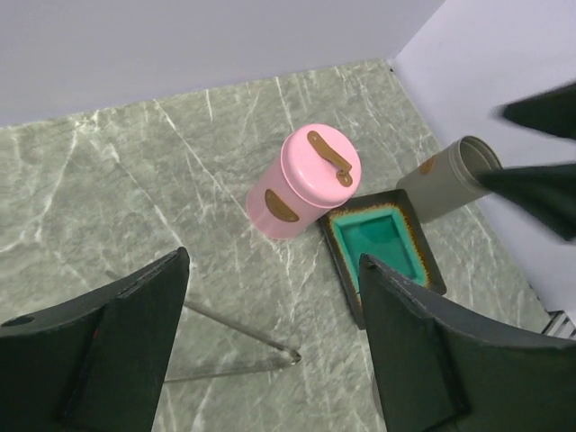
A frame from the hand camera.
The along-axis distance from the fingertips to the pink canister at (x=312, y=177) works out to 220 mm.
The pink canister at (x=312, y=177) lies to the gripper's right.
